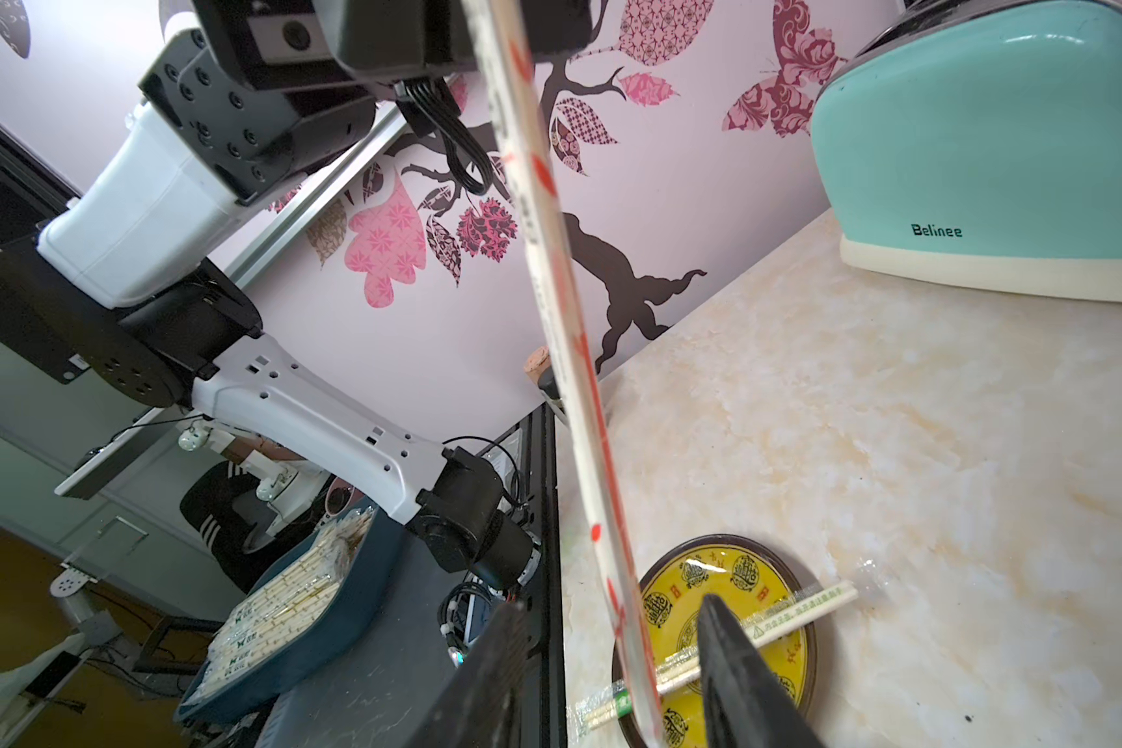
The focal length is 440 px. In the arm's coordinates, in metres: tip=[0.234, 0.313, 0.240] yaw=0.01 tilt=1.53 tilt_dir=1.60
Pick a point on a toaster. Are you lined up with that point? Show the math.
Toaster: at (1029, 136)
Going straight down, the gripper lands: below the picture
Gap right in the picture: about 0.262 m
Gap up in the picture: about 0.247 m
Picture right, in the arm's axes = (cos(yaw), sin(yaw)) = (cos(0.01), sin(0.01)) = (1.000, 0.010)
Picture up, in the arm's axes = (-sin(yaw), cos(yaw)) = (-0.010, 1.000)
Move = gap right * picture right + gap up * picture up = 0.262 * (1.000, 0.010) + 0.247 * (-0.010, 1.000) = (0.260, 0.250) m
New position = tip + move = (0.234, 0.313) + (0.260, 0.250) = (0.494, 0.563) m
Length of the move = sqrt(0.260^2 + 0.250^2) = 0.361 m
Lined up (within 0.02 m)? 0.361 >= 0.02, so no
